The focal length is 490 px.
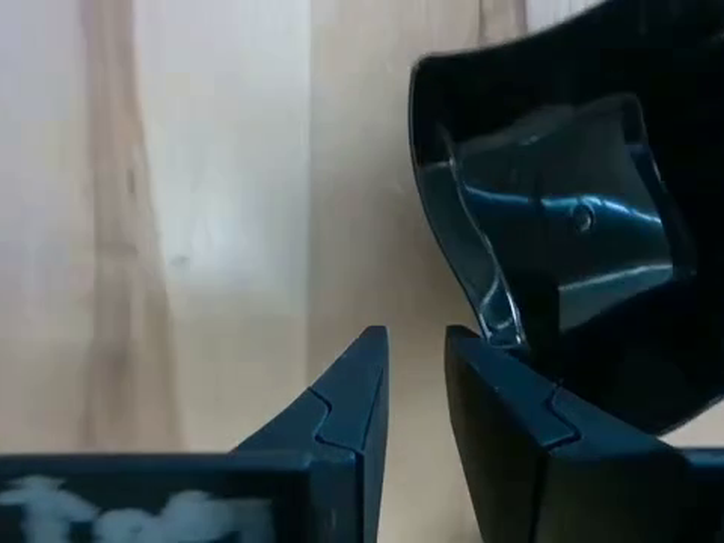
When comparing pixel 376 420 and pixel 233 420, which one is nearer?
pixel 376 420

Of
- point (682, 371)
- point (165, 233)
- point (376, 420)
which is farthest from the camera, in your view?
point (165, 233)

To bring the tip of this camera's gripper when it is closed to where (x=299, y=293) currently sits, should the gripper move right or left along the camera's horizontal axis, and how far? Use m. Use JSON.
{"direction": "left", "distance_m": 0.032}

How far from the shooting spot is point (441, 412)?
137 mm

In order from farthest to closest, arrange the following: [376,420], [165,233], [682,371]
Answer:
[165,233] > [682,371] > [376,420]

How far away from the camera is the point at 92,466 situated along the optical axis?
35 mm

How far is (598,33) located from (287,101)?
76mm

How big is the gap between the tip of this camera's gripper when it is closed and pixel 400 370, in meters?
0.03

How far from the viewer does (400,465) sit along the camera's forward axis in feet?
0.45

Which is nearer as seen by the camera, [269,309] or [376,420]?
[376,420]

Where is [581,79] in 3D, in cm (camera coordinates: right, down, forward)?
(5.1, -4.4, 11.1)

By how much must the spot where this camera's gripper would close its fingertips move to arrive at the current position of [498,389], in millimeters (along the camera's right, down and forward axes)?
(7, 1, -32)

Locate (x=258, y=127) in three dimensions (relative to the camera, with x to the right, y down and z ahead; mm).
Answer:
(-27, -38, 130)

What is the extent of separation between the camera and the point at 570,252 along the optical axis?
0.12m

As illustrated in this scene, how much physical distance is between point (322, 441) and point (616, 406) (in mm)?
80

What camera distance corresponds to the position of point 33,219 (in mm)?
129

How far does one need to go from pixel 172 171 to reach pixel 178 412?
0.210 ft

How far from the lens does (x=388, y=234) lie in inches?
5.25

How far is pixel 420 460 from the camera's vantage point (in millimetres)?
137

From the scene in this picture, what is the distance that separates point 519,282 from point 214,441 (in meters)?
0.09

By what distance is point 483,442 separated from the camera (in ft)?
0.28

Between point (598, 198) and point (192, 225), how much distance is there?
0.10 meters

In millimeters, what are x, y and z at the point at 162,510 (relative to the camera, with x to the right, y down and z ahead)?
(-14, 17, 35)

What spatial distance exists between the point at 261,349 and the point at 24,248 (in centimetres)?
6.6

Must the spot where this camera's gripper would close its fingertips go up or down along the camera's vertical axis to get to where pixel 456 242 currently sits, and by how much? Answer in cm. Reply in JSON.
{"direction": "up", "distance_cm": 2.5}

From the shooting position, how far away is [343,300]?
13.4cm

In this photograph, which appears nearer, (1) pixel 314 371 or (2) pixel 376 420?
(2) pixel 376 420
